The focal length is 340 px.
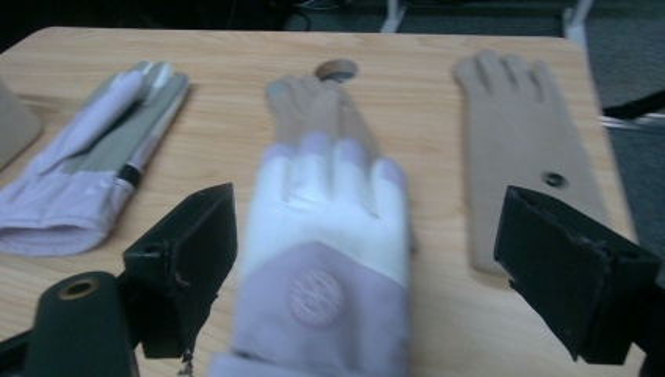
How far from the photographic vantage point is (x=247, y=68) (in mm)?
410

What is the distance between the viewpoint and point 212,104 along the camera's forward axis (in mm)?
372

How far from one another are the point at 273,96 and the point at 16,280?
26.0 cm

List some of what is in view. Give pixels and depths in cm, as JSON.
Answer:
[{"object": "tan glove", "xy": [314, 101], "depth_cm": 31.5}]

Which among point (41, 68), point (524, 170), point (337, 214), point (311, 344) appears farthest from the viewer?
point (41, 68)

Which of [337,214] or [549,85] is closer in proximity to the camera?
[337,214]

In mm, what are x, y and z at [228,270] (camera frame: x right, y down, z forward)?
(-27, 21, 89)

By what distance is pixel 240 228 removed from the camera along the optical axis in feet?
0.869

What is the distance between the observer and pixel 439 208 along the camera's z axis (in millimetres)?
253

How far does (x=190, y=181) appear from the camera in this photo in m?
0.303

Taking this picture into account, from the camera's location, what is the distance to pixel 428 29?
1546mm

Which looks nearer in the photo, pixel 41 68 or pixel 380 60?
pixel 380 60

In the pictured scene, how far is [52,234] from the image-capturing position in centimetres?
26.4

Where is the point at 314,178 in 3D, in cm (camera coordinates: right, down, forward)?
(-1.1, -0.7, 22.7)

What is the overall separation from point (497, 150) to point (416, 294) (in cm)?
13.3

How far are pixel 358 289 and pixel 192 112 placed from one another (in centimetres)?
28.2

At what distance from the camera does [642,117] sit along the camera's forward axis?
3.444 ft

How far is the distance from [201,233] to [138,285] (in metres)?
0.016
